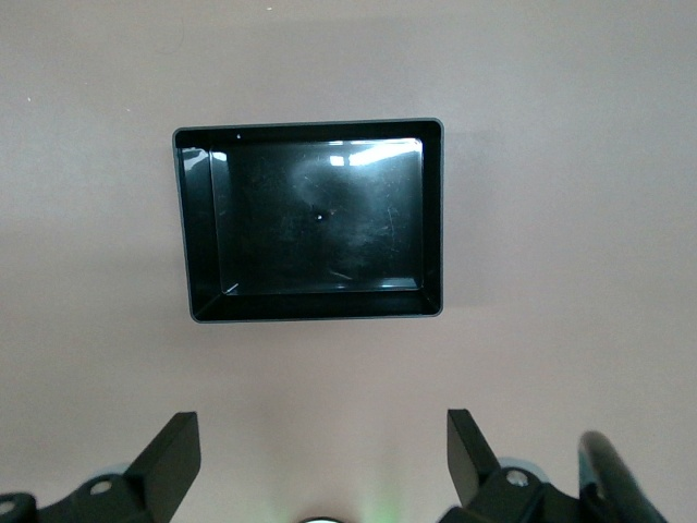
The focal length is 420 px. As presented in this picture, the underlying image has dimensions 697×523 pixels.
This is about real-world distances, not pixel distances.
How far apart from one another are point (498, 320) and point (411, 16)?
44.8 cm

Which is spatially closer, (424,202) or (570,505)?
(570,505)

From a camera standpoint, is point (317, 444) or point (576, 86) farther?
point (317, 444)

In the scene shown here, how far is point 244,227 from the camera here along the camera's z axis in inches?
24.01

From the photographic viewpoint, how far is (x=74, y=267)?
638 mm

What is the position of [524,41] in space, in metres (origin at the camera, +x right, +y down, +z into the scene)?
(0.234, -0.299, 0.565)

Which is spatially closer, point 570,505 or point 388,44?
point 570,505

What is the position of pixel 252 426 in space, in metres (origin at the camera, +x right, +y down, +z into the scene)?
(-0.160, 0.263, 0.677)

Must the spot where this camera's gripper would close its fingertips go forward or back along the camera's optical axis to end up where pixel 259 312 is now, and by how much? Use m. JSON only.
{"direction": "forward", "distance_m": 0.403}

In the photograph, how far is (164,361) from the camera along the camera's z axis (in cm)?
66.2

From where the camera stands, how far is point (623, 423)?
660mm

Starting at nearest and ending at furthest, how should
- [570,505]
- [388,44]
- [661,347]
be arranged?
1. [570,505]
2. [388,44]
3. [661,347]

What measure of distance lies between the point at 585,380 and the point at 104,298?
0.756 meters

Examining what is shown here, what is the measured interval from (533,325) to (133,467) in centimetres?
62.1

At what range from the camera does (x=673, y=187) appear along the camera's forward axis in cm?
59.4

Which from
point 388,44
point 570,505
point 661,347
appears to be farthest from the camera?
point 661,347

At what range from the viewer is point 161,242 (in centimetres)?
62.8

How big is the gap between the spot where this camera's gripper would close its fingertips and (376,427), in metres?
0.551

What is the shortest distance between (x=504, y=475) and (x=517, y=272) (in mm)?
558

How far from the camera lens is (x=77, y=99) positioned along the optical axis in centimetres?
59.3

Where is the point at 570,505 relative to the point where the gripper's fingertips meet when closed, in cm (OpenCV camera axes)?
(6.3, -0.2, -6.4)

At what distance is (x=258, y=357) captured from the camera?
2.154 ft

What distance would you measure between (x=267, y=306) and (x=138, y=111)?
0.333m

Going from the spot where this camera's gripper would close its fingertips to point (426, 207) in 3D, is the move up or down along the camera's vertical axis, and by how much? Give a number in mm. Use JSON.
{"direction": "up", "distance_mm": 138}

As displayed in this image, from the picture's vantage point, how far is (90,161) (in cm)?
60.9

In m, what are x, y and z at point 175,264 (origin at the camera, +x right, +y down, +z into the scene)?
(-0.264, 0.002, 0.634)

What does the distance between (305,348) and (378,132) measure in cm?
33.6
